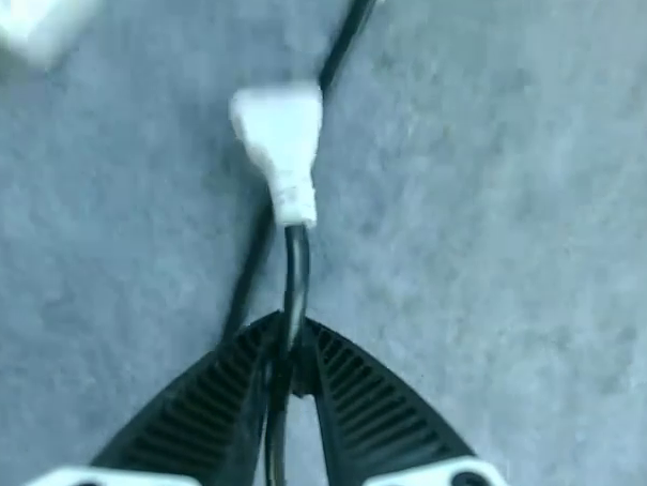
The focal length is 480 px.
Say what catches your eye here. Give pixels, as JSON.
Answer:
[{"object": "plug cord", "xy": [294, 261]}]

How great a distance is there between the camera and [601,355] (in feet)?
0.510

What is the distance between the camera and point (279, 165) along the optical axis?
0.113 metres

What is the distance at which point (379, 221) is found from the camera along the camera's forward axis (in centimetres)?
14.5

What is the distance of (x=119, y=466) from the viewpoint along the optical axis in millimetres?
79

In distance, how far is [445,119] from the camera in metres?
0.146

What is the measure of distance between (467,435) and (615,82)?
121 mm

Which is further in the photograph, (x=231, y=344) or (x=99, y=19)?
(x=99, y=19)

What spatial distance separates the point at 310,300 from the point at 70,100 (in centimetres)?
8.7

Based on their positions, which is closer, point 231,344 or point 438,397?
point 231,344

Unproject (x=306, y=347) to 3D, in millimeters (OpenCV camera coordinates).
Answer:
(-4, 25, 114)

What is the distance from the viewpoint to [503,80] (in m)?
0.148

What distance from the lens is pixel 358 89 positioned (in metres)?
0.143

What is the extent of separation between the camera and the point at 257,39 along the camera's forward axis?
13.9cm

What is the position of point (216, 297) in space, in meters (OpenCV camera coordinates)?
(-0.031, 0.016, 0.140)

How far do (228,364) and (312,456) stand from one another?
58 millimetres

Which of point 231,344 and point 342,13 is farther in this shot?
point 342,13

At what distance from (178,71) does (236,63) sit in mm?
16
